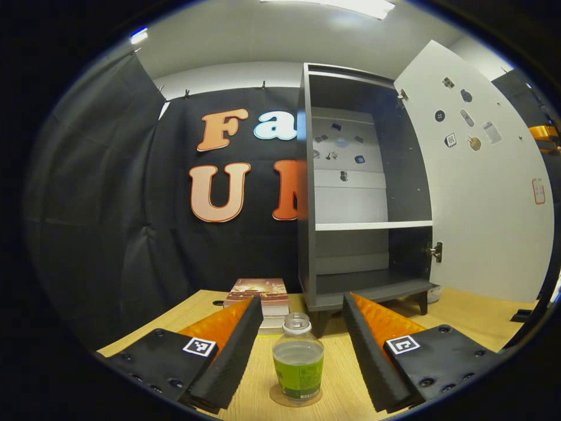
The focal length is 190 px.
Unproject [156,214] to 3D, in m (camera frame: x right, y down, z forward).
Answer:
(-0.618, 0.019, 0.779)

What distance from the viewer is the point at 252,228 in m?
0.83

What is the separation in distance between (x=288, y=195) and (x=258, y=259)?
0.35m

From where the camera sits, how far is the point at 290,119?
32.34 inches

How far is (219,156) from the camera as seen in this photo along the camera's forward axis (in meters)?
0.82

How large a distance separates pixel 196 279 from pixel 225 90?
3.794 ft

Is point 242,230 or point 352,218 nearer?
point 352,218

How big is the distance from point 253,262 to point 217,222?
0.27 m

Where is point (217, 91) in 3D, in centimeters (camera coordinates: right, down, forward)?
(-39.5, -78.4, 84.0)

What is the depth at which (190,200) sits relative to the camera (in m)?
0.82

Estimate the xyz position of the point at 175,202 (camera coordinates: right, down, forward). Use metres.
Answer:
(-0.520, -0.048, 0.814)

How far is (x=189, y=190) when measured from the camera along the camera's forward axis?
0.82 m

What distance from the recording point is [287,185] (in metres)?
0.81

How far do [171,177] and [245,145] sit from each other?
41.2 centimetres

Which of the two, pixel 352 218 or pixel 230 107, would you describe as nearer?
pixel 352 218

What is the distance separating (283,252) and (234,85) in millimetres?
1100

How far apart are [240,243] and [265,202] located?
237 mm

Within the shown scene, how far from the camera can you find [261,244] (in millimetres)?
820

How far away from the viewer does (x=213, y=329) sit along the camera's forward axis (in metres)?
0.09

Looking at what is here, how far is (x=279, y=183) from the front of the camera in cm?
82.8
